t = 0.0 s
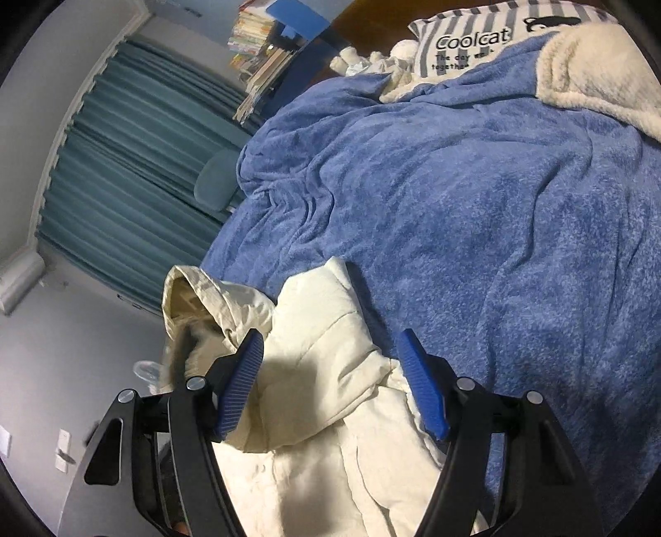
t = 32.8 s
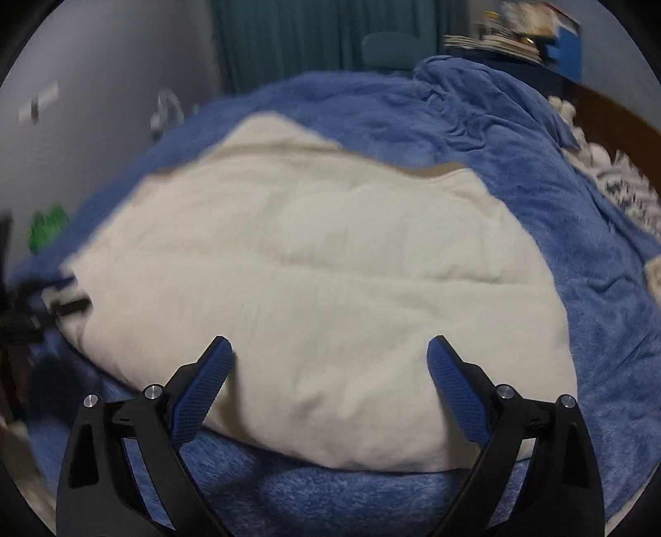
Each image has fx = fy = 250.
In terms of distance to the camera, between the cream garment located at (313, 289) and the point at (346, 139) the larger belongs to the point at (346, 139).
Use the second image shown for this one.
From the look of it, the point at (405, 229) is seventeen centimetres from the camera.
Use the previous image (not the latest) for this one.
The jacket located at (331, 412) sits twenty-six centimetres from the camera.
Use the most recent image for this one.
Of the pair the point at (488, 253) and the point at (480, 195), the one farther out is the point at (480, 195).
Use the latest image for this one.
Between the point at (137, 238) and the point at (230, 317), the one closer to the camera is the point at (230, 317).
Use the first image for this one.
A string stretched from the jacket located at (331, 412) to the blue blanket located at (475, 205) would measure twenty-seven centimetres.
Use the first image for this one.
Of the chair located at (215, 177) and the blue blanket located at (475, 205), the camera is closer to the blue blanket.
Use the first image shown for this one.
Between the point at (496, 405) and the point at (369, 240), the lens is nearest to the point at (496, 405).
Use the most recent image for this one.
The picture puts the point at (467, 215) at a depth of nineteen centimetres.
